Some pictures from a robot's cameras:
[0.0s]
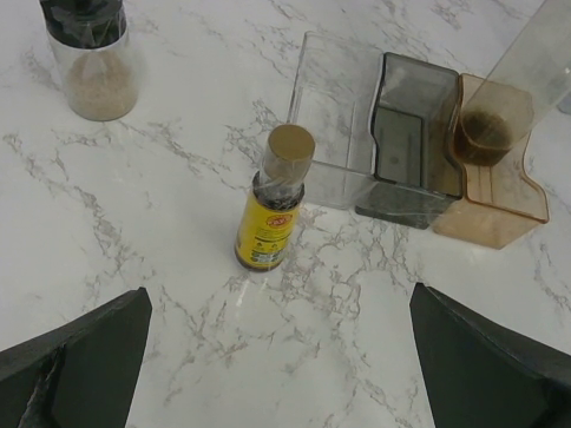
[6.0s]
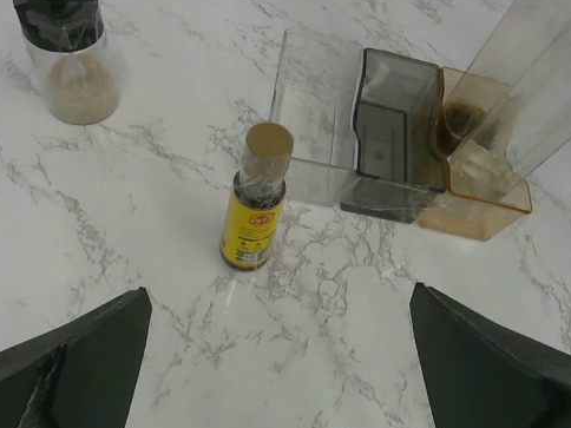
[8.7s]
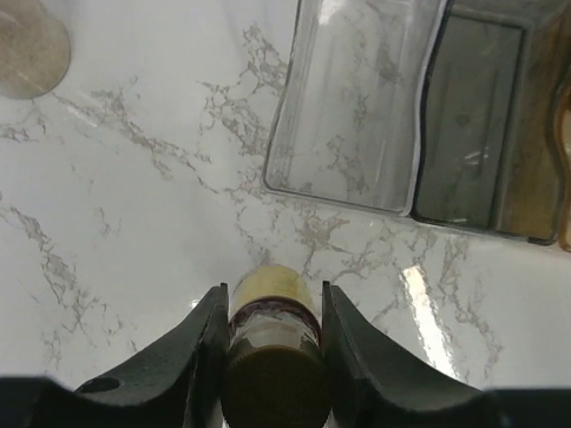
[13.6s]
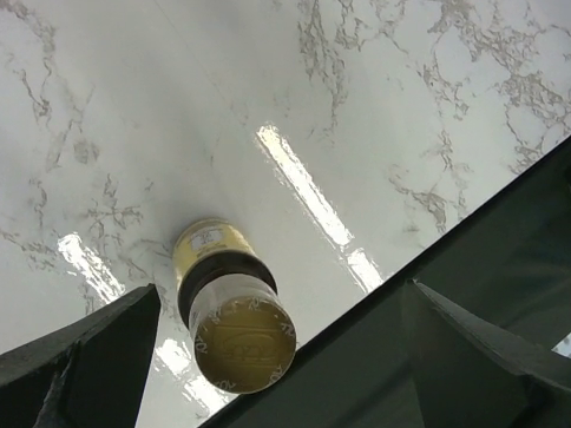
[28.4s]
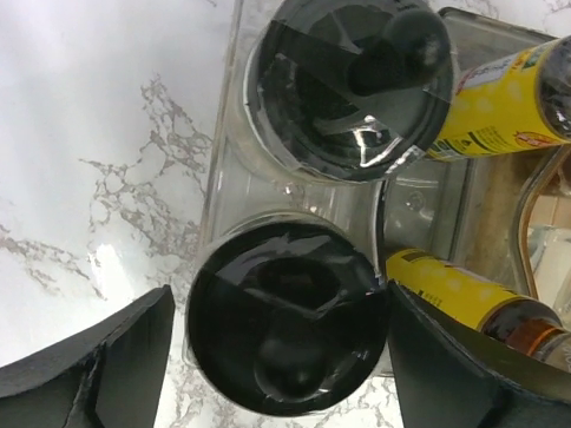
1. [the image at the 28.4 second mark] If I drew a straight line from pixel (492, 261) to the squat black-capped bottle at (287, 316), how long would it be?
Approximately 16.1 cm.
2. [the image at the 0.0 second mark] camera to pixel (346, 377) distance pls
It's about 36.4 cm away.
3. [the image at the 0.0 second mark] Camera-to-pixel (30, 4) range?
I'd say 50.3 cm.
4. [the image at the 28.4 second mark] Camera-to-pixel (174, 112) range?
That's 23.6 cm.
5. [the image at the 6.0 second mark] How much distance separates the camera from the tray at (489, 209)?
Somewhere near 40.3 cm.
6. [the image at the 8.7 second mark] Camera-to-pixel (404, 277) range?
Depth: 30.7 cm.
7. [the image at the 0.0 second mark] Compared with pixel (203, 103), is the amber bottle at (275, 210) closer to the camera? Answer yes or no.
Yes
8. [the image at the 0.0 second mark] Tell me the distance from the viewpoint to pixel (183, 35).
Its depth is about 52.2 cm.
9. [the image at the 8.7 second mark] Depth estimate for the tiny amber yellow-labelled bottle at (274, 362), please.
The tiny amber yellow-labelled bottle at (274, 362) sits about 11.2 cm away.
